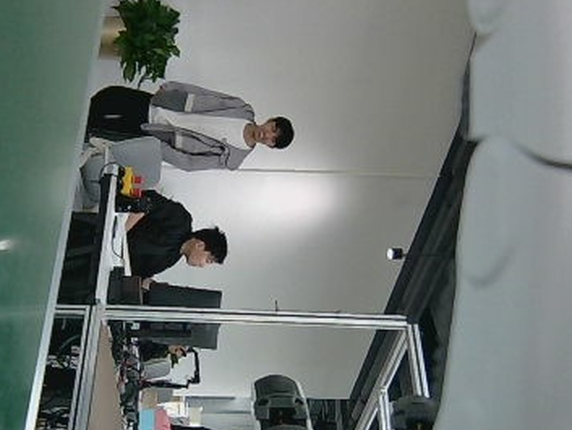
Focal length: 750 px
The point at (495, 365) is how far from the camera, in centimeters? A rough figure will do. 12
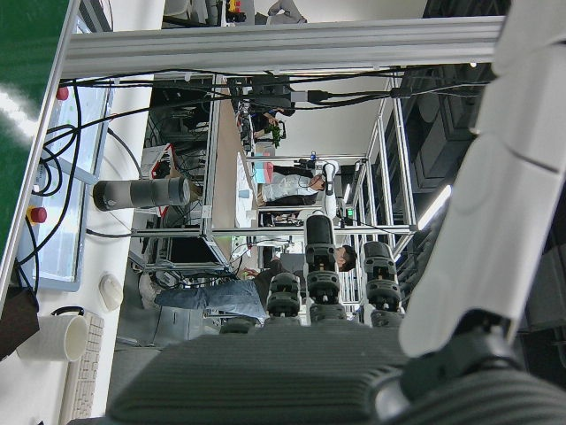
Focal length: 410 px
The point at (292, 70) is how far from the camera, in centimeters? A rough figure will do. 59
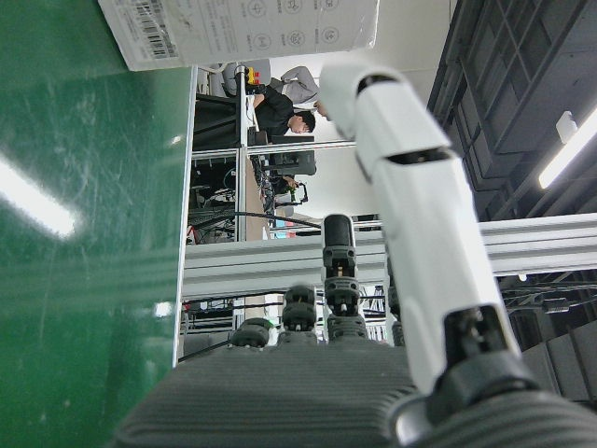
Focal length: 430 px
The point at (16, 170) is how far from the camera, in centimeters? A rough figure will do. 17
